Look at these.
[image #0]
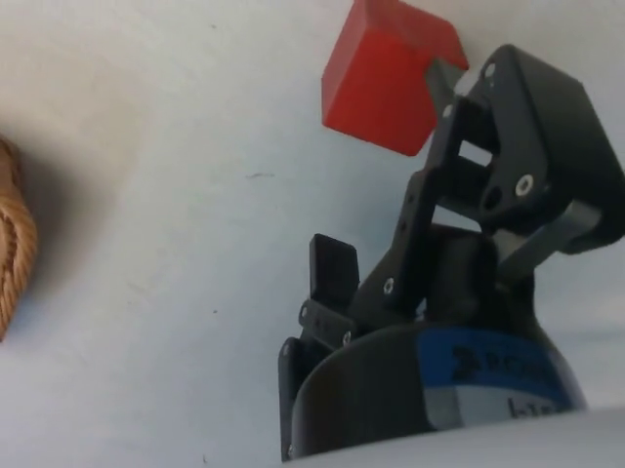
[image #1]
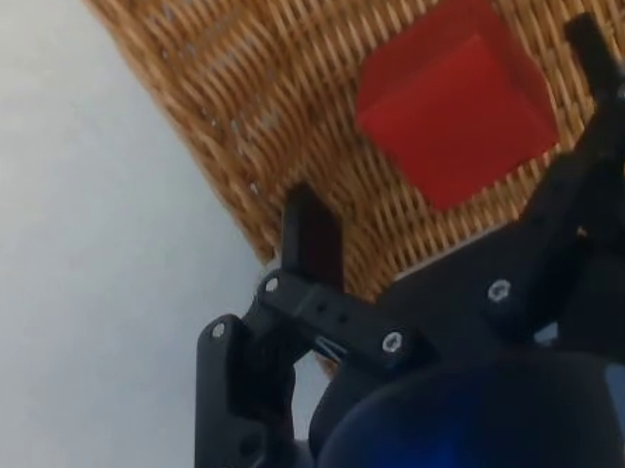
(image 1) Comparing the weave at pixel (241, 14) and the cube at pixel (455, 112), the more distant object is the weave.
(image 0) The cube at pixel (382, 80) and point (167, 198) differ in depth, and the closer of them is the cube at pixel (382, 80).
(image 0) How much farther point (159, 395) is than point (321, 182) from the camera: 146 millimeters.
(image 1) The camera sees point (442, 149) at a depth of 283 millimeters.
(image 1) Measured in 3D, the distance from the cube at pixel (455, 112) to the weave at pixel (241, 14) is 95 millimeters.
